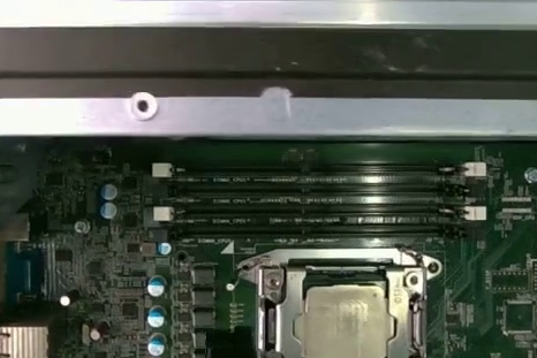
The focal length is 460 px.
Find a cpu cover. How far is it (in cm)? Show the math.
Location: (409, 327)
Edges: (255, 322), (425, 322)
Span in the image = 425 - 255 = 170 px
True span: about 8.4 cm
Distance from the camera = focal length * true span / span in the image = 460 * 8.4 / 170 = 22.7 cm
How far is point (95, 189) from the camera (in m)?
0.226
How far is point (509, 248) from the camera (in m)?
0.230
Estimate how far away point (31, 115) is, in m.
0.078
